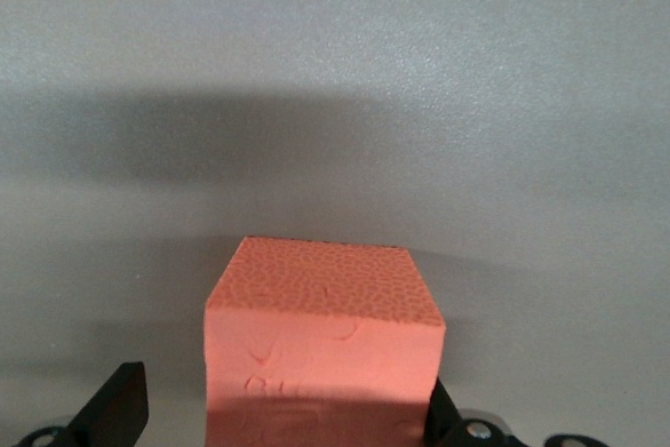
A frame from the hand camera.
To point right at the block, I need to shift 0.6 inches right and 1.4 inches up.
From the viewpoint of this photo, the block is 4.4 inches away.
